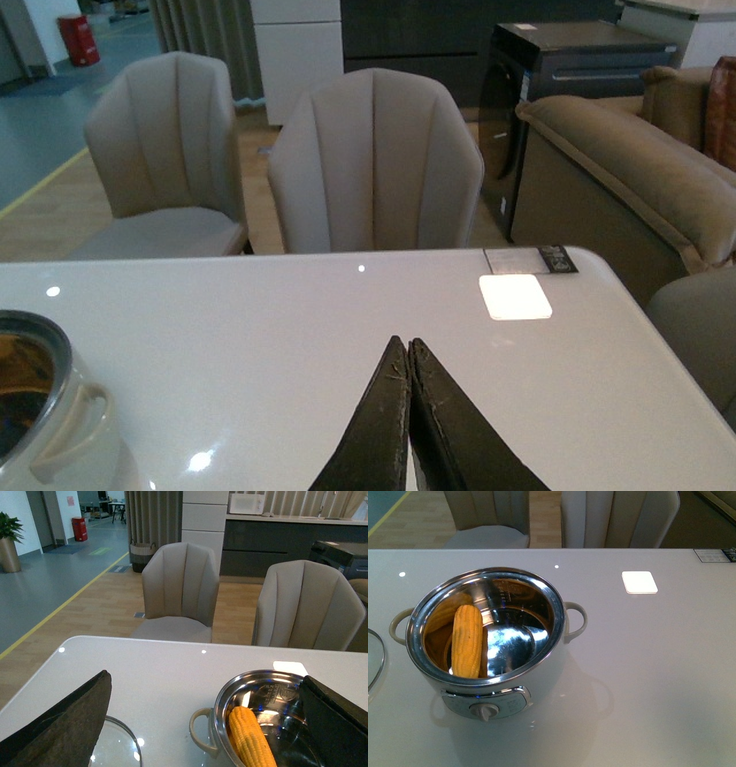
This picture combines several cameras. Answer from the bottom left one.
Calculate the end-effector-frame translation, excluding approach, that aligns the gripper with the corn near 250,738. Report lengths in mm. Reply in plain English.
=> 92 mm to the right and 242 mm down.
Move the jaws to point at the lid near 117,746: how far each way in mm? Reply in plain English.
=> 137 mm to the left and 344 mm down, then it's aligned.
